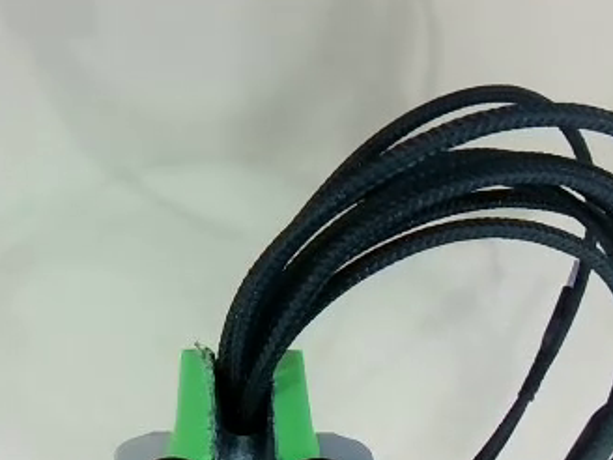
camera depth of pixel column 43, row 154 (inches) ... 9.4
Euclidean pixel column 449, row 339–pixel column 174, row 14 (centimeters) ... 18.3
